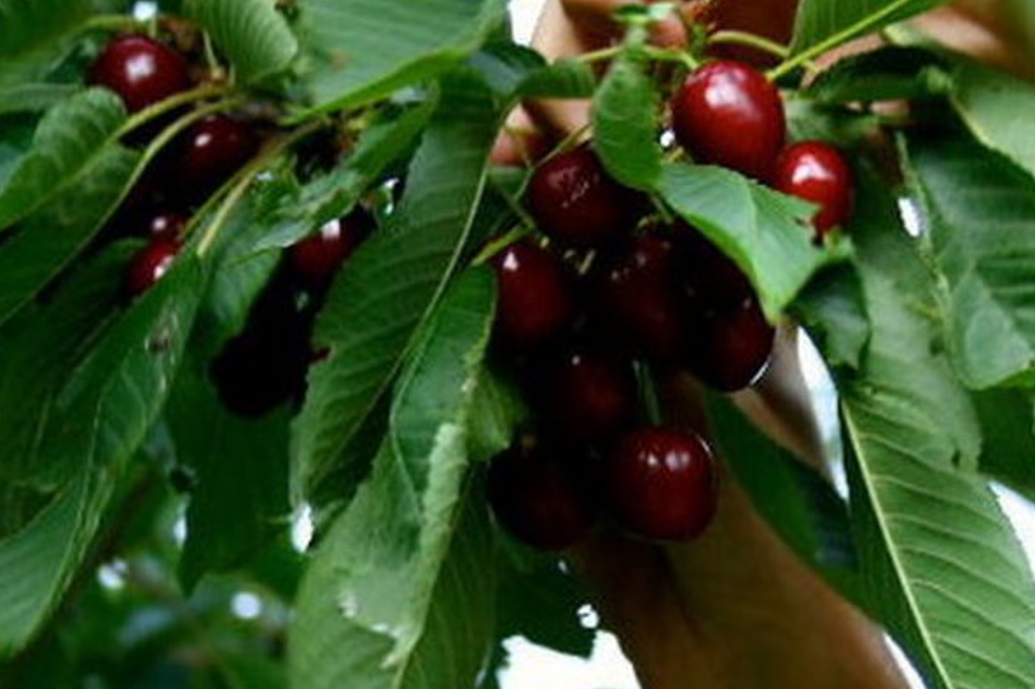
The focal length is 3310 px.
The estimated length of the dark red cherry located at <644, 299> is 0.025 metres.
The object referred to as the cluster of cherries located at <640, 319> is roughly 0.097 metres long.
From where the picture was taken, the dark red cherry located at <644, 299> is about 0.612 metres away.
